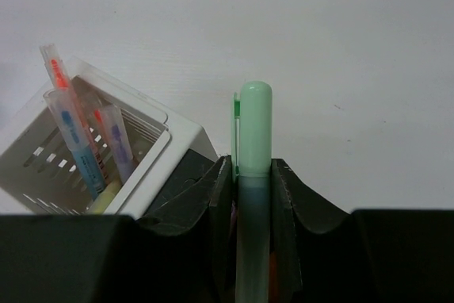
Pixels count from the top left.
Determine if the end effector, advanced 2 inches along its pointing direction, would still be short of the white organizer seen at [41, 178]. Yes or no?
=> No
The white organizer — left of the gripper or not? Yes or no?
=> Yes
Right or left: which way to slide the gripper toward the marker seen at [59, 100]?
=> left
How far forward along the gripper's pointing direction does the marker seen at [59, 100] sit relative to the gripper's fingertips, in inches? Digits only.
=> 1.7
